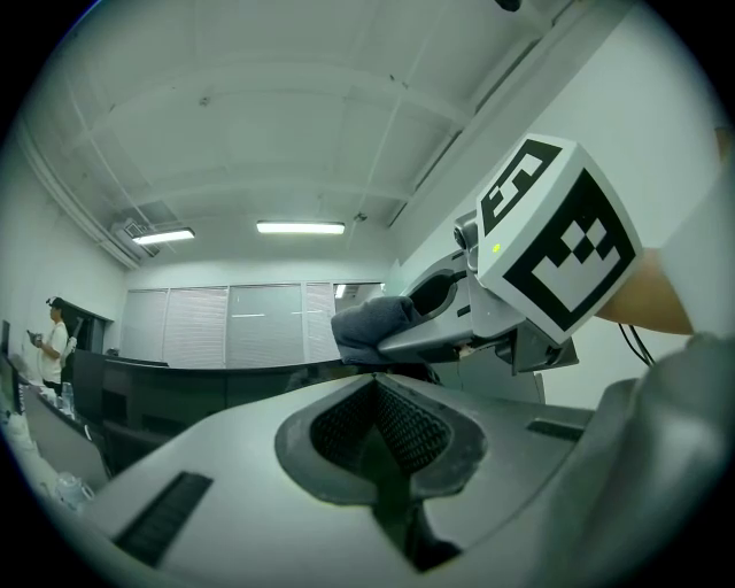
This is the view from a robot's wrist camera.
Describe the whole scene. A fisheye view shows a pale indoor room with ceiling lights and windows with blinds along the far wall. A grey gripper fills the foreground, and another gripper device with a white marker block holds a dark bluish-grey cloth. A person in a light top stands at the far left near a doorway.
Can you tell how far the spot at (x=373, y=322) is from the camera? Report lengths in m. 0.15 m.
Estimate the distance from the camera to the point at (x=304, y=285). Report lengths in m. 2.68 m.
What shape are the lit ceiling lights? Long, narrow rectangles
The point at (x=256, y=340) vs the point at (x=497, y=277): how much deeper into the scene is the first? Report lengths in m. 2.10 m.
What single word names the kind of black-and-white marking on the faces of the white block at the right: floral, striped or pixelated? Pixelated
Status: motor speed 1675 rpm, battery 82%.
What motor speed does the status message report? 1675 rpm
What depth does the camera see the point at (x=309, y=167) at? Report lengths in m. 2.09 m.
